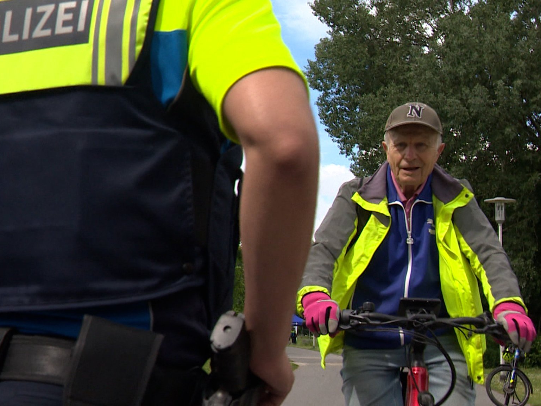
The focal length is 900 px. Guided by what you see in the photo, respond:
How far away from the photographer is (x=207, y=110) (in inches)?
65.8

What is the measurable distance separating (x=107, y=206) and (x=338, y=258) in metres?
2.39

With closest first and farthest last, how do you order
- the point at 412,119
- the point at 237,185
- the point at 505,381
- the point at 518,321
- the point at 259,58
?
the point at 259,58
the point at 237,185
the point at 518,321
the point at 412,119
the point at 505,381

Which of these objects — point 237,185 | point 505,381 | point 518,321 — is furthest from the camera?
point 505,381

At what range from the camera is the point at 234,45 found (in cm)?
155

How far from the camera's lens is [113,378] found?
155 cm

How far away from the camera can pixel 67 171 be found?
1.60 meters

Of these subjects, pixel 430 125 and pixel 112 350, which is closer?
pixel 112 350

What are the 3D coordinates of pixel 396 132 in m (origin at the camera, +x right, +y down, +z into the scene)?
(0.58, -0.32, 4.12)

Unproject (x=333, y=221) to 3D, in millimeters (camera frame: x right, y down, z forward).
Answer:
(276, 82, 3920)

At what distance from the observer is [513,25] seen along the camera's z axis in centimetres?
2934

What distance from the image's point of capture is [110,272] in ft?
5.18

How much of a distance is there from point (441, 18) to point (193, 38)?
29.9 m

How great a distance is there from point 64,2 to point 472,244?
260 cm

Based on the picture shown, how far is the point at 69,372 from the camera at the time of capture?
1.52 metres

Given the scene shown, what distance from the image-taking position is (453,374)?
3.50 meters

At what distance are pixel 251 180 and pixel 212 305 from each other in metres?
0.32

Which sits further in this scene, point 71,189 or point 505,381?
point 505,381

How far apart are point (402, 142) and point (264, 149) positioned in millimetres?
2672

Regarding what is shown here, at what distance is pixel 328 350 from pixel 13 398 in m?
2.48

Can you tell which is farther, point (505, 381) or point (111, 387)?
point (505, 381)

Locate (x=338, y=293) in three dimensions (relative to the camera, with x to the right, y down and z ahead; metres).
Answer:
(0.30, 0.39, 3.90)

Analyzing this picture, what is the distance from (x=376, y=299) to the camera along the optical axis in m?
3.91
